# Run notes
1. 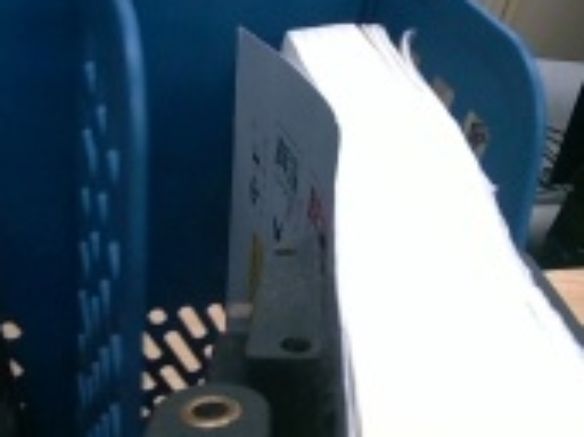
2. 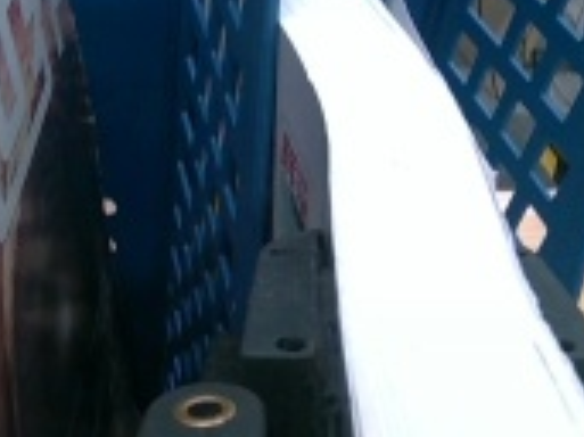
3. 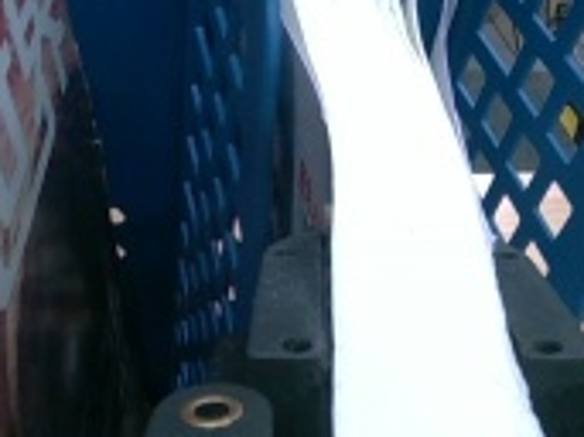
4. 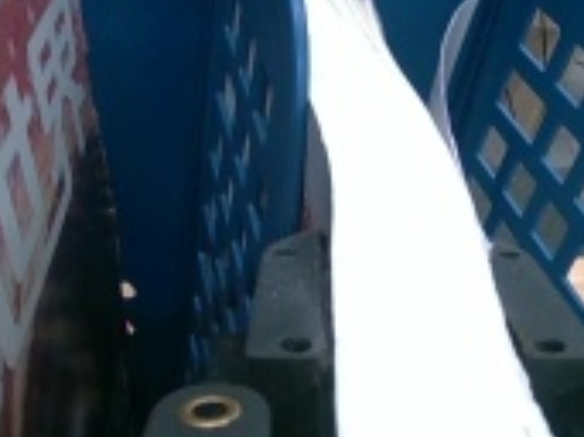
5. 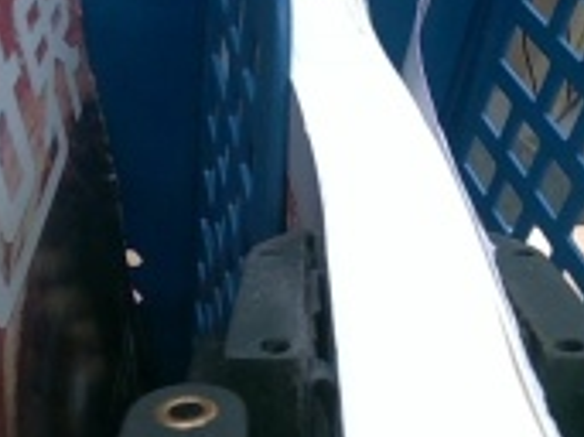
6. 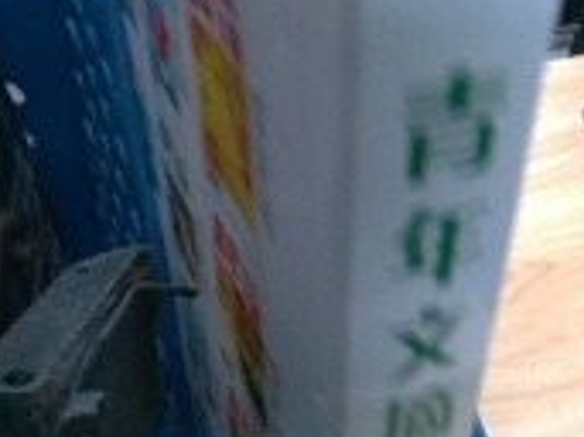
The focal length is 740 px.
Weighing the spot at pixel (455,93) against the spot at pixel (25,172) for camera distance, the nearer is the spot at pixel (455,93).
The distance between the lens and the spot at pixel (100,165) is 9.5 inches.
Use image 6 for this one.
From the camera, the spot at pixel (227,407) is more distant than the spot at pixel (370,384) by 2.6 inches.
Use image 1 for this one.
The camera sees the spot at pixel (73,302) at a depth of 9.5 inches.
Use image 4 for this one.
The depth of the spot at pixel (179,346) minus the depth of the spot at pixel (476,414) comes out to 7.7 inches.
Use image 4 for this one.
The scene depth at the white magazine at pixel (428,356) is 3.1 inches.
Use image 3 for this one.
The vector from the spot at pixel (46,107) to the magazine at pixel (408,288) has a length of 4.4 inches.
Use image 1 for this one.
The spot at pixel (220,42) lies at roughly 8.2 inches from the camera.
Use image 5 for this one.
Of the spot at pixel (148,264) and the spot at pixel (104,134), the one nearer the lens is the spot at pixel (104,134).
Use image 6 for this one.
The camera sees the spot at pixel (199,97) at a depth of 3.8 inches.
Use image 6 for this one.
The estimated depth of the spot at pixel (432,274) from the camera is 2.5 inches.
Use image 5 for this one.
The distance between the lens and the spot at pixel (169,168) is 9.1 inches.
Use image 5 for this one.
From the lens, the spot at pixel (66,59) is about 6.9 inches away.
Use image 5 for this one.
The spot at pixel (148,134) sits 8.7 inches from the camera.
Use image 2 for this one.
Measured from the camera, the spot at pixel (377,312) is 3.2 inches away.
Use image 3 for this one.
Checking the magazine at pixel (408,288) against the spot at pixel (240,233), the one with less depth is the magazine at pixel (408,288).
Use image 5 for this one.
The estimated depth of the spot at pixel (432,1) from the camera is 8.4 inches.
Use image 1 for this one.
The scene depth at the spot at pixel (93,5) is 6.2 inches.
